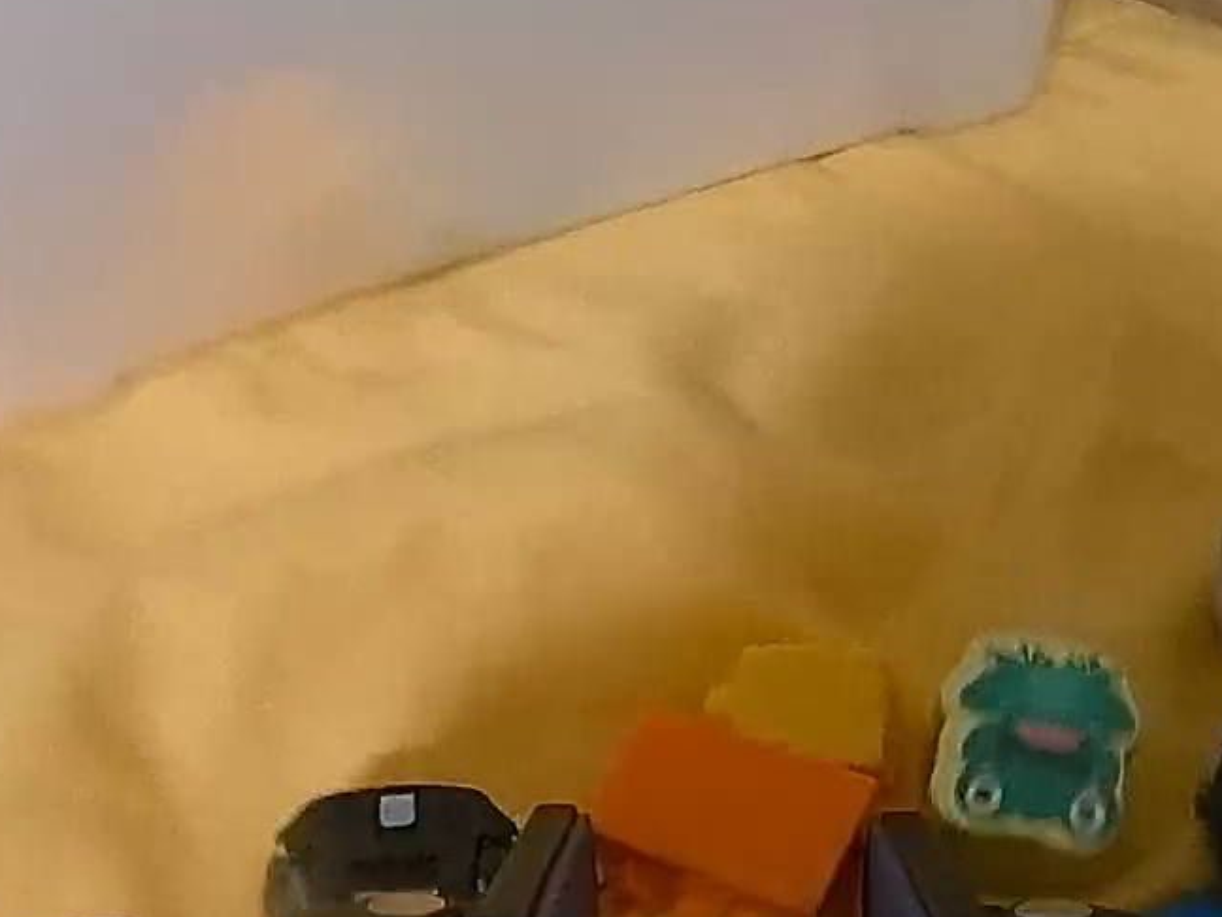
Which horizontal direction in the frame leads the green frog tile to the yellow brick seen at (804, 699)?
left
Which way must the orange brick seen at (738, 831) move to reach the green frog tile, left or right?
right
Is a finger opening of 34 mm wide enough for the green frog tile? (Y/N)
Y
